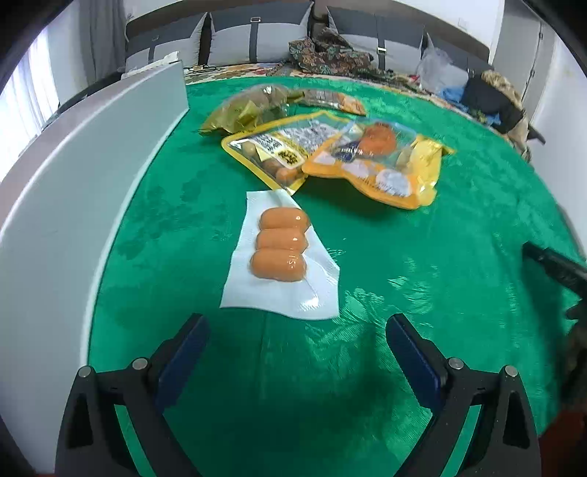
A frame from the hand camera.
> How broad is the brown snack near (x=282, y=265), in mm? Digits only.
18
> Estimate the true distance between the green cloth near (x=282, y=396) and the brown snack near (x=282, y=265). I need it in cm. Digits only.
7.5
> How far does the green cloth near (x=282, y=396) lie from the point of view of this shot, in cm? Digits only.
10.2
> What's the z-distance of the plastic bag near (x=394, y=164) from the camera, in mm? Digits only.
177
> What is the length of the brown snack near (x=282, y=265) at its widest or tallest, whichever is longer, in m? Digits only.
0.034
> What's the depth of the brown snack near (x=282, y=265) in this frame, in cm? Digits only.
13.2
